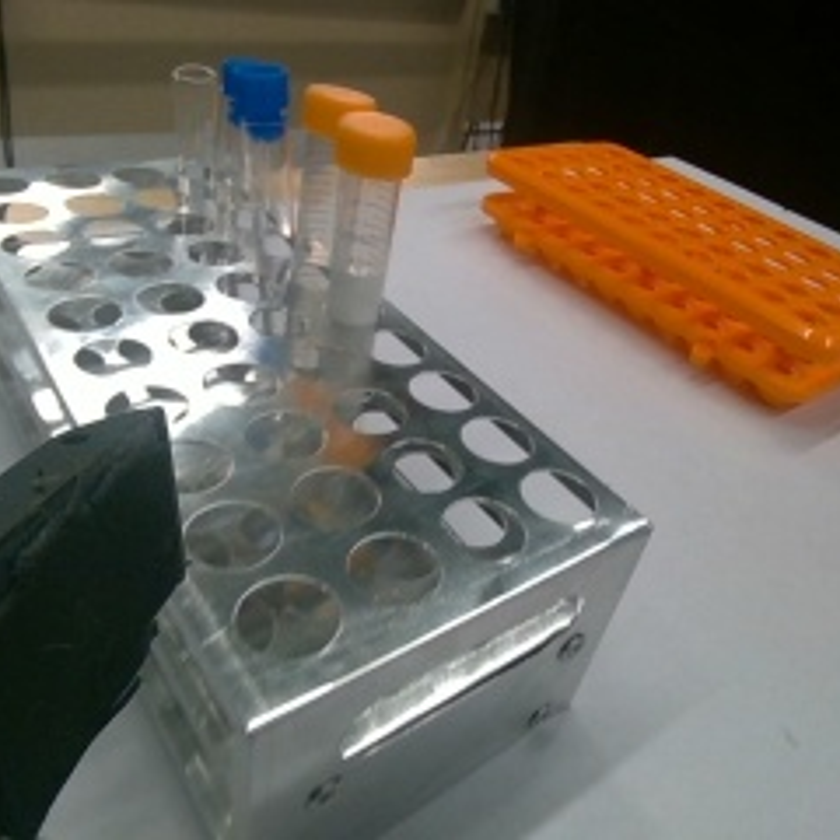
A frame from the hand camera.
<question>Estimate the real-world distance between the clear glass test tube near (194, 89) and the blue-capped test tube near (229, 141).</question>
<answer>0.032 meters</answer>
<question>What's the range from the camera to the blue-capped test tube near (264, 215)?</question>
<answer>0.260 meters</answer>
